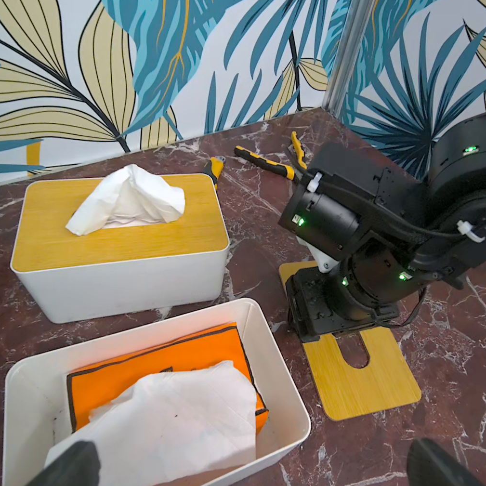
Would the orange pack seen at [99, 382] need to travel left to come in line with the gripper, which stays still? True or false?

false

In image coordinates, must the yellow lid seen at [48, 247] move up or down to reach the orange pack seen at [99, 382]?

down

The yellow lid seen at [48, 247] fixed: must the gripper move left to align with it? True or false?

true

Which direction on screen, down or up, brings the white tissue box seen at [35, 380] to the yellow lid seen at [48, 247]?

up

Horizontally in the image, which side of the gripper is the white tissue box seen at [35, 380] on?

left

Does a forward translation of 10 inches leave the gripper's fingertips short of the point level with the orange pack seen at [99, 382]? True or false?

false

